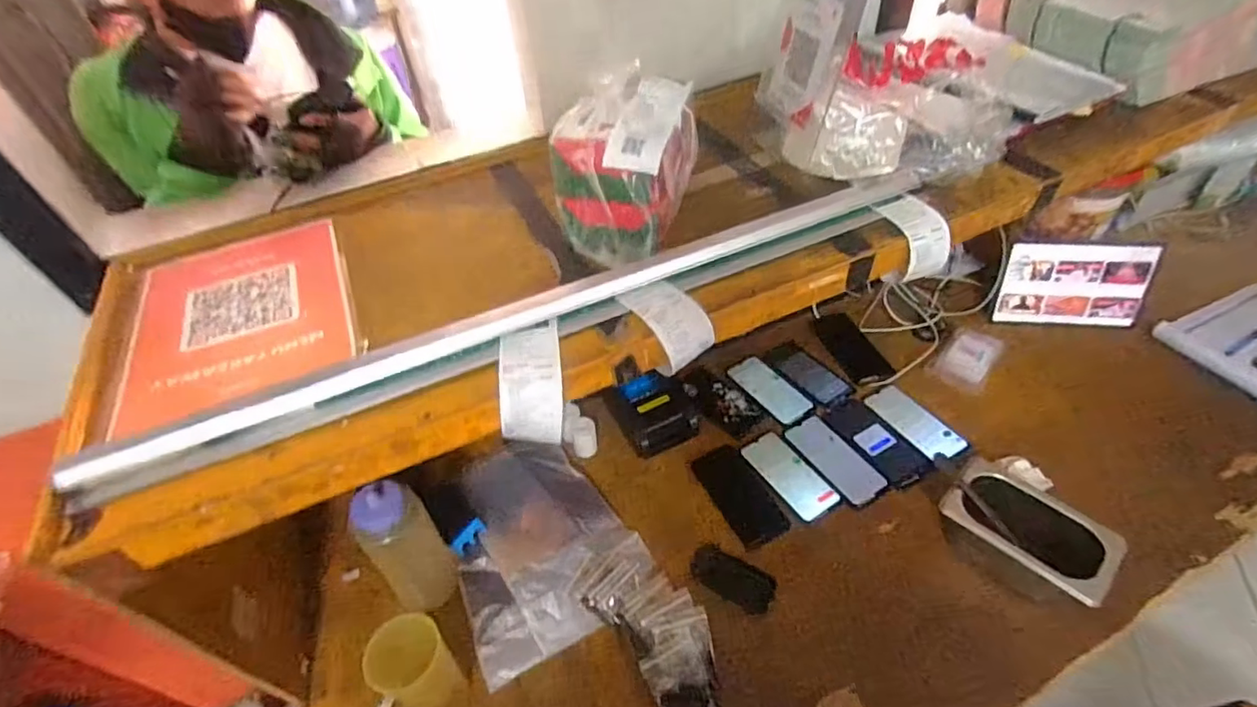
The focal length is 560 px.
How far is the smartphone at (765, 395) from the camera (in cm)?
99.0
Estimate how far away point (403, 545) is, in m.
0.684
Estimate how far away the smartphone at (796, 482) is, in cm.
87.5
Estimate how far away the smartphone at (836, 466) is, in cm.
88.6
